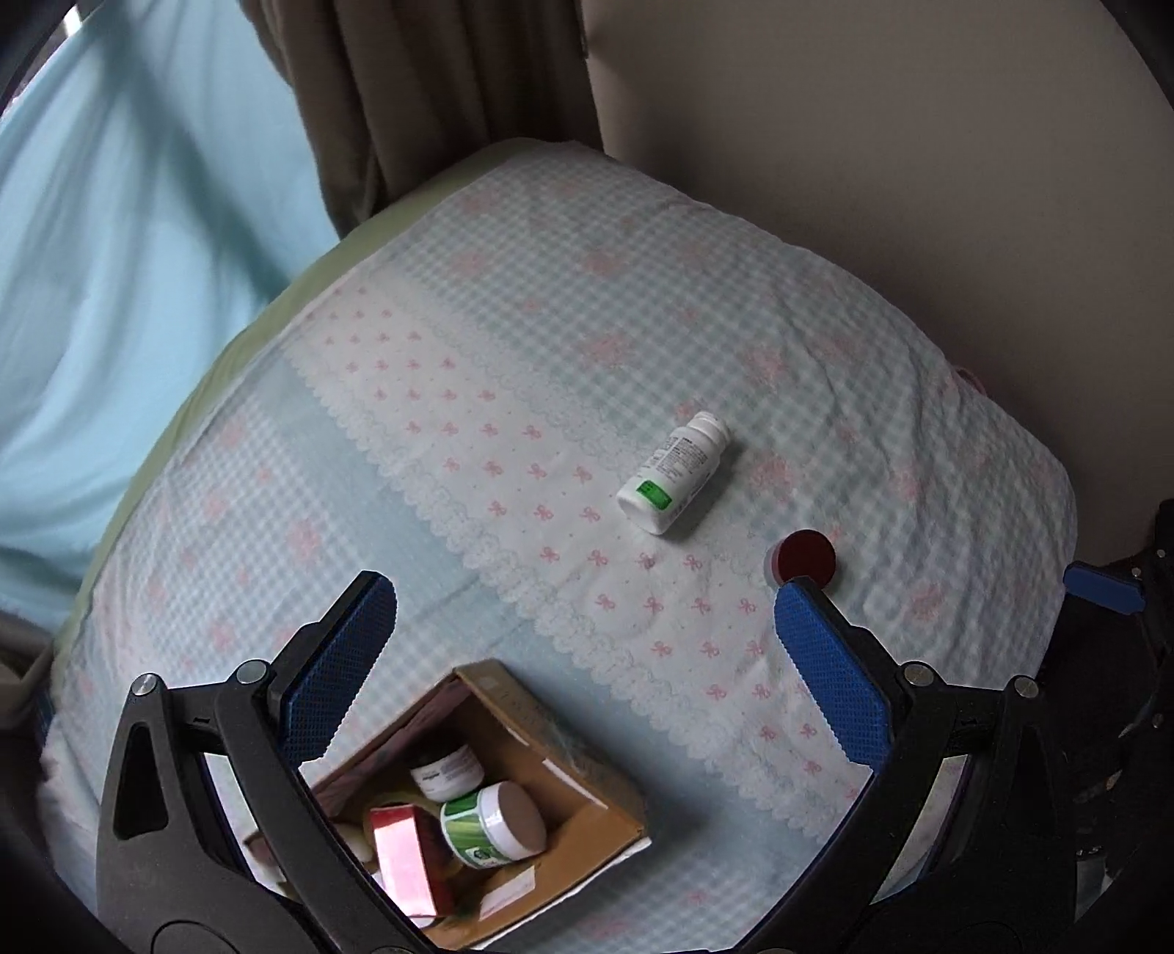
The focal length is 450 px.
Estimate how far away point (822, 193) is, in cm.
52.2
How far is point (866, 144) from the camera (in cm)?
40.5
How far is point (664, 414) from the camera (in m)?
0.410
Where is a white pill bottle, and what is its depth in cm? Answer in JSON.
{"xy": [670, 478], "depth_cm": 34.3}
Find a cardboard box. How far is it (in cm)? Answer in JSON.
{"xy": [593, 813], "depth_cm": 26.2}
